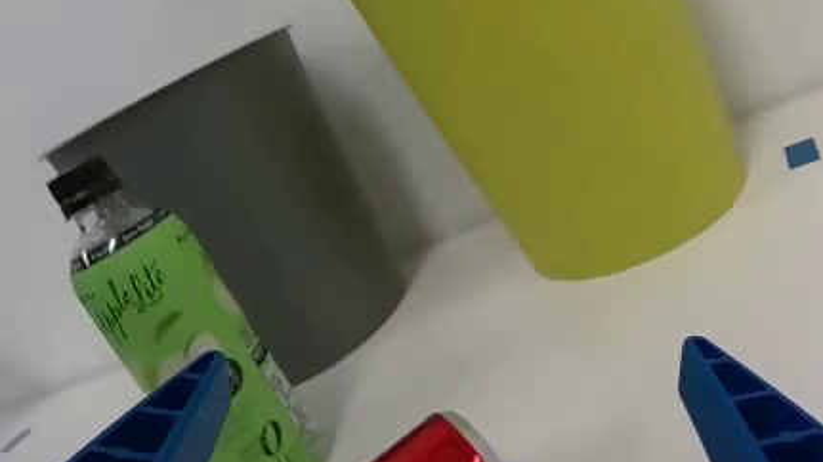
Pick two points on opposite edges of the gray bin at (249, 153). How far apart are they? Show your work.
Physical size ≈ 22.5 cm
Opposite edges: (164, 88), (316, 373)
Apparent size = √((316 - 164)² + (373 - 88)²) = 323 px
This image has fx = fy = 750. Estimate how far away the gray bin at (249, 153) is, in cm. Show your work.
Distance = focal length · physical size / apparent size = 750 · 22.5 / 323 = 52.2 cm
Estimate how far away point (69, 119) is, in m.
0.738
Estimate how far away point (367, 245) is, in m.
0.571
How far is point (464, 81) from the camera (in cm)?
42.4
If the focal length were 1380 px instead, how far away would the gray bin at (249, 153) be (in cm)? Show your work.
Distance = focal length · physical size / apparent size = 1380 · 22.5 / 323 = 96.1 cm
